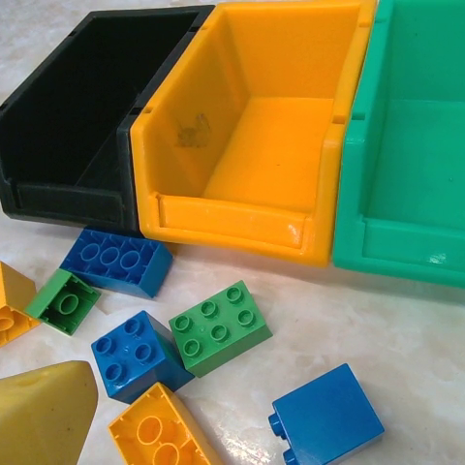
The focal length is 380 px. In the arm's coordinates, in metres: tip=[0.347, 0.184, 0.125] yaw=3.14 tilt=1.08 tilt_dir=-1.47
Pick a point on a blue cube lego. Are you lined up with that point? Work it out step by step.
Blue cube lego: pixel (326, 418)
Going straight down, the gripper lands at: (321, 433)
Offset right in the image ≈ 0.003 m
Offset up in the image ≈ 0.006 m
Image right, in the arm's axes = (cos(yaw), sin(yaw)) = (cos(3.14), sin(3.14)) = (-1.000, 0.002)
Image up, in the arm's axes = (-sin(yaw), cos(yaw)) = (-0.002, -1.000)
Move = offset right × image right + offset up × image up = 0.003 × (-1.000, 0.002) + 0.006 × (-0.002, -1.000) = (-0.003, -0.006) m
Goal = tip + move = (0.347, 0.184) + (-0.003, -0.006) = (0.344, 0.178) m
Length of the move = √((-0.003)² + (-0.006)²) = 0.007 m
Lined up (within 0.02 m)? 0.007 < 0.02, so yes
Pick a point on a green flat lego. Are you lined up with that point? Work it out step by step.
Green flat lego: pixel (220, 326)
Going straight down, the gripper lands at: (321, 433)
Offset right in the image ≈ -0.051 m
Offset up in the image ≈ 0.055 m
Image right, in the arm's axes = (cos(yaw), sin(yaw)) = (cos(3.14), sin(3.14)) = (-1.000, 0.002)
Image up, in the arm's axes = (-sin(yaw), cos(yaw)) = (-0.002, -1.000)
Move = offset right × image right + offset up × image up = -0.051 × (-1.000, 0.002) + 0.055 × (-0.002, -1.000) = (0.051, -0.055) m
Goal = tip + move = (0.347, 0.184) + (0.051, -0.055) = (0.398, 0.129) m
Length of the move = √(0.051² + (-0.055)²) = 0.075 m
Lined up (within 0.02 m)? 0.075 ≥ 0.02, so no
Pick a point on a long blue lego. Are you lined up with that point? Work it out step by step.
Long blue lego: pixel (117, 263)
Going straight down, the gripper lands at: (321, 433)
Offset right in the image ≈ -0.123 m
Offset up in the image ≈ 0.103 m
Image right, in the arm's axes = (cos(yaw), sin(yaw)) = (cos(3.14), sin(3.14)) = (-1.000, 0.002)
Image up, in the arm's axes = (-sin(yaw), cos(yaw)) = (-0.002, -1.000)
Move = offset right × image right + offset up × image up = -0.123 × (-1.000, 0.002) + 0.103 × (-0.002, -1.000) = (0.123, -0.103) m
Goal = tip + move = (0.347, 0.184) + (0.123, -0.103) = (0.470, 0.081) m
Length of the move = √(0.123² + (-0.103)²) = 0.160 m
Lined up (within 0.02 m)? 0.160 ≥ 0.02, so no
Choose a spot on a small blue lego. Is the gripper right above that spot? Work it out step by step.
Small blue lego: pixel (140, 354)
Going straight down, the gripper lands at: (321, 433)
Offset right in the image ≈ -0.085 m
Offset up in the image ≈ 0.037 m
Image right, in the arm's axes = (cos(yaw), sin(yaw)) = (cos(3.14), sin(3.14)) = (-1.000, 0.002)
Image up, in the arm's axes = (-sin(yaw), cos(yaw)) = (-0.002, -1.000)
Move = offset right × image right + offset up × image up = -0.085 × (-1.000, 0.002) + 0.037 × (-0.002, -1.000) = (0.085, -0.037) m
Goal = tip + move = (0.347, 0.184) + (0.085, -0.037) = (0.432, 0.147) m
Length of the move = √(0.085² + (-0.037)²) = 0.093 m
Lined up (within 0.02 m)? 0.093 ≥ 0.02, so no
